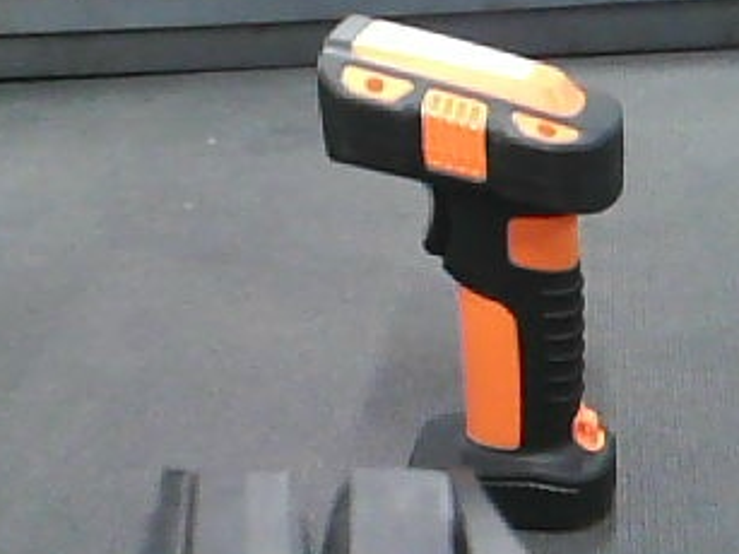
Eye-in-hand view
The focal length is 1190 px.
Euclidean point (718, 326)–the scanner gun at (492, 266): 200 mm
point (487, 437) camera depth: 452 mm
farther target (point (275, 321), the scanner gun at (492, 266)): Point (275, 321)
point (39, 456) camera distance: 528 mm
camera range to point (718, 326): 573 mm
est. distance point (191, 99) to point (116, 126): 74 mm
